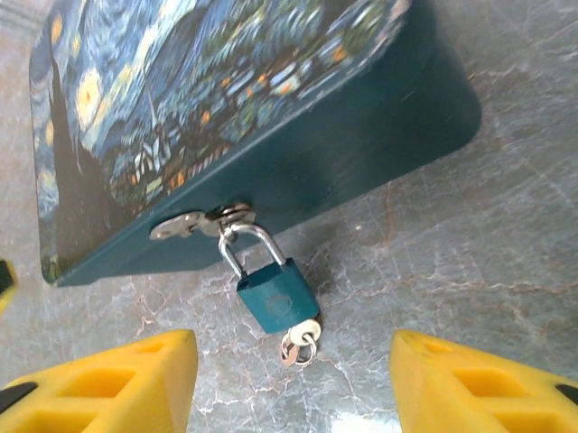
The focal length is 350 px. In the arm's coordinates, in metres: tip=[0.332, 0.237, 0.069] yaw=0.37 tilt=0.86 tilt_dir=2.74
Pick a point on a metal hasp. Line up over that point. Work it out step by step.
Metal hasp: pixel (191, 223)
Where the gripper would land: (382, 317)
Gap right in the image ≈ -0.031 m
Gap up in the image ≈ 0.033 m
Image right, in the arm's axes = (cos(yaw), sin(yaw)) = (cos(0.37), sin(0.37)) = (0.932, 0.362)
Image up, in the arm's axes = (-sin(yaw), cos(yaw)) = (-0.362, 0.932)
Move = gap right × image right + gap up × image up = -0.031 × (0.932, 0.362) + 0.033 × (-0.362, 0.932) = (-0.041, 0.020) m
New position = tip + move = (0.332, 0.237) + (-0.041, 0.020) = (0.291, 0.257) m
Distance to move = √((-0.041)² + 0.020²) = 0.046 m
Lined up before the move (within 0.02 m)? 0.046 ≥ 0.02, so no
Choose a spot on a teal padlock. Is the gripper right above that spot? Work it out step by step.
Teal padlock: pixel (277, 293)
Where the gripper would land: (382, 317)
Gap right in the image ≈ -0.029 m
Gap up in the image ≈ 0.009 m
Image right, in the arm's axes = (cos(yaw), sin(yaw)) = (cos(0.37), sin(0.37)) = (0.932, 0.362)
Image up, in the arm's axes = (-sin(yaw), cos(yaw)) = (-0.362, 0.932)
Move = gap right × image right + gap up × image up = -0.029 × (0.932, 0.362) + 0.009 × (-0.362, 0.932) = (-0.030, -0.002) m
New position = tip + move = (0.332, 0.237) + (-0.030, -0.002) = (0.302, 0.235) m
Distance to move = √((-0.030)² + (-0.002)²) = 0.030 m
Lined up (within 0.02 m)? 0.030 ≥ 0.02, so no
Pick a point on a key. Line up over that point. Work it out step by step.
Key: pixel (300, 344)
Where the gripper would land: (382, 317)
Gap right in the image ≈ -0.037 m
Gap up in the image ≈ -0.015 m
Image right, in the arm's axes = (cos(yaw), sin(yaw)) = (cos(0.37), sin(0.37)) = (0.932, 0.362)
Image up, in the arm's axes = (-sin(yaw), cos(yaw)) = (-0.362, 0.932)
Move = gap right × image right + gap up × image up = -0.037 × (0.932, 0.362) + (-0.015) × (-0.362, 0.932) = (-0.029, -0.027) m
New position = tip + move = (0.332, 0.237) + (-0.029, -0.027) = (0.303, 0.210) m
Distance to move = √((-0.029)² + (-0.027)²) = 0.040 m
Lined up before the move (within 0.02 m)? 0.040 ≥ 0.02, so no
